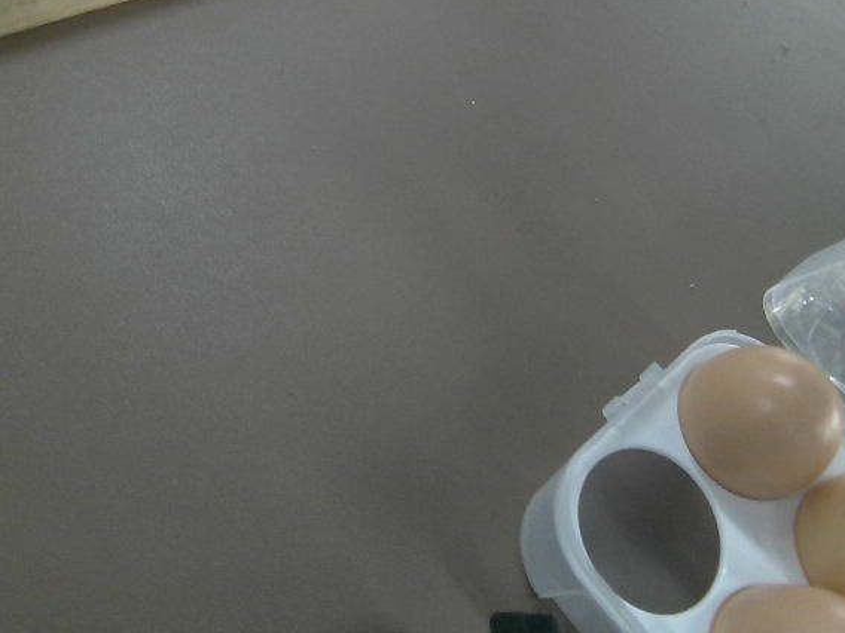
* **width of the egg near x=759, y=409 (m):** 0.04
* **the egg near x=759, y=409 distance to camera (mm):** 180
